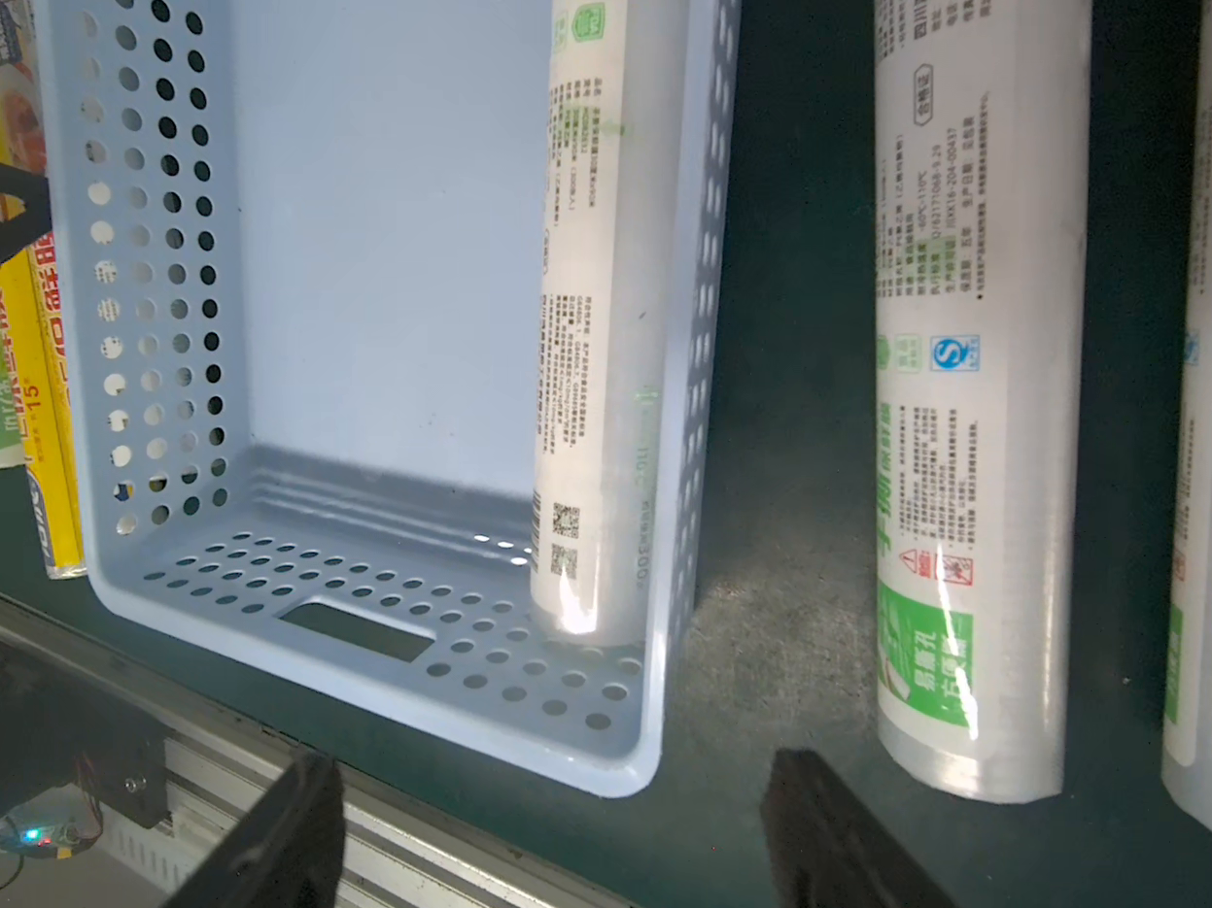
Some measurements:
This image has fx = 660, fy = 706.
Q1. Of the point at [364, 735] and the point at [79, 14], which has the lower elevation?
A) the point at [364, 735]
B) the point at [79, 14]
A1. A) the point at [364, 735]

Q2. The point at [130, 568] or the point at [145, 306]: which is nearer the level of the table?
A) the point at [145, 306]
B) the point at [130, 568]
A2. A) the point at [145, 306]

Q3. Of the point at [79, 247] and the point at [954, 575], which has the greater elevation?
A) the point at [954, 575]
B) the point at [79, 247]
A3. B) the point at [79, 247]

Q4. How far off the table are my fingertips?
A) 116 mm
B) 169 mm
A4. B) 169 mm

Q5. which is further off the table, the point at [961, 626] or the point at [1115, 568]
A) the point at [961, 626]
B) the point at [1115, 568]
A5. A) the point at [961, 626]

